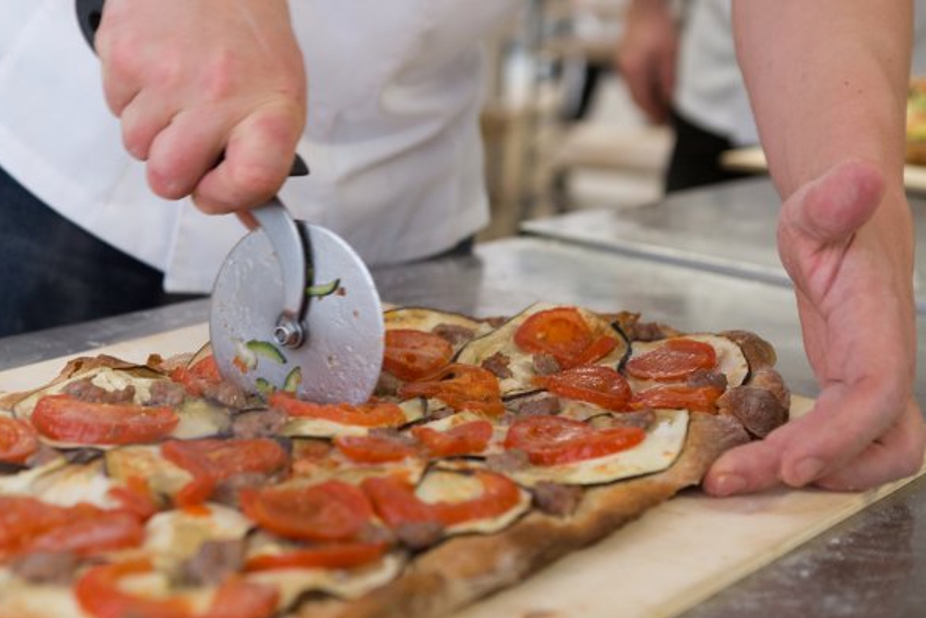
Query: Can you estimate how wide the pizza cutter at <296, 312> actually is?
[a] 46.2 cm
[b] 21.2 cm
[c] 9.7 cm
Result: c
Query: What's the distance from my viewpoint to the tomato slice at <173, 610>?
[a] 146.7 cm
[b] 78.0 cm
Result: b
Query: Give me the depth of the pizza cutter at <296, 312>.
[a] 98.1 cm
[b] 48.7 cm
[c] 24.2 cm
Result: a
